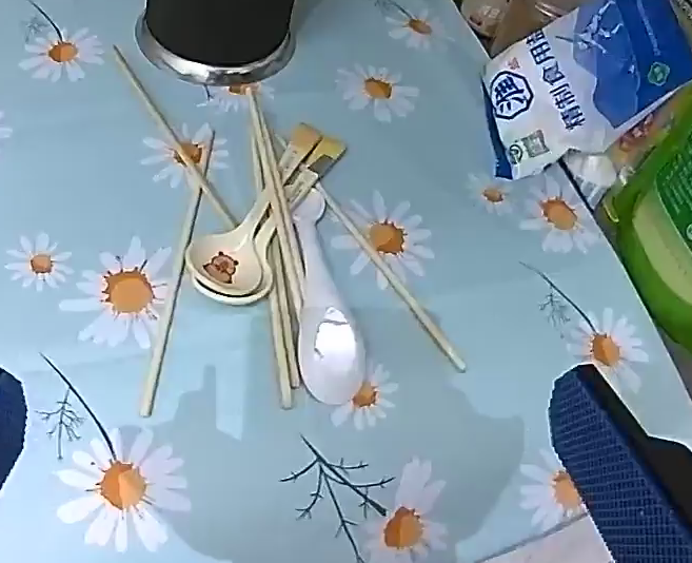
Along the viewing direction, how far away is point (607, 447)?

3.8 in

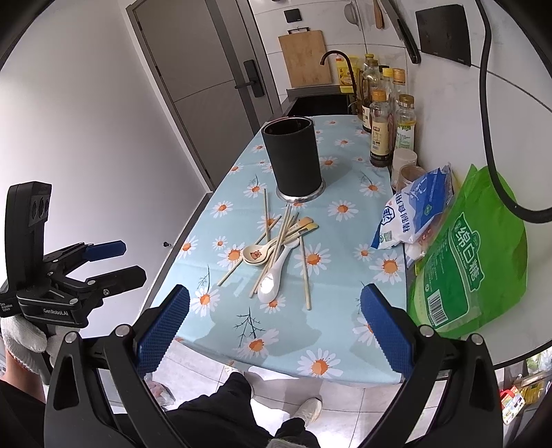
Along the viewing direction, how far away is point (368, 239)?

14.2 in

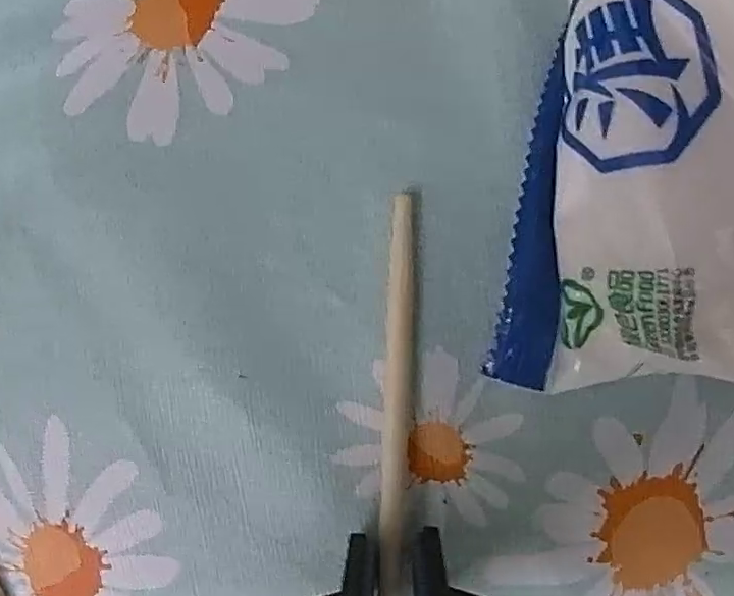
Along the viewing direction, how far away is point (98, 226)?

5.1 in

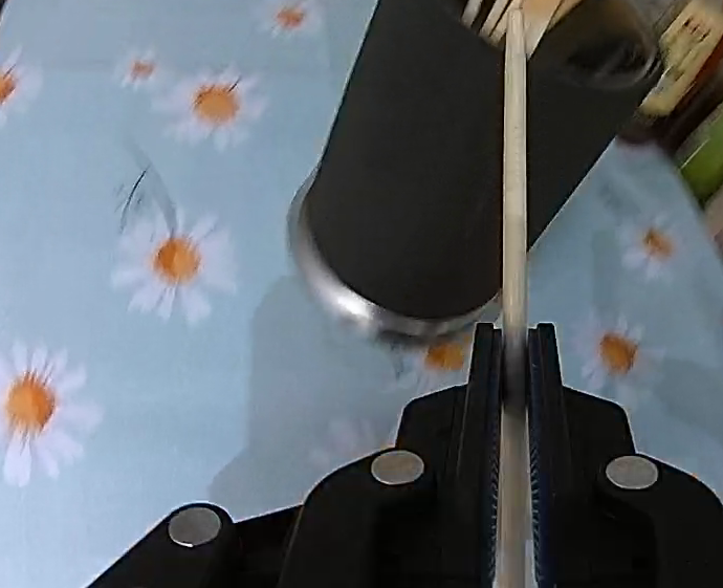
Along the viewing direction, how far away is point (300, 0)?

16.8 in

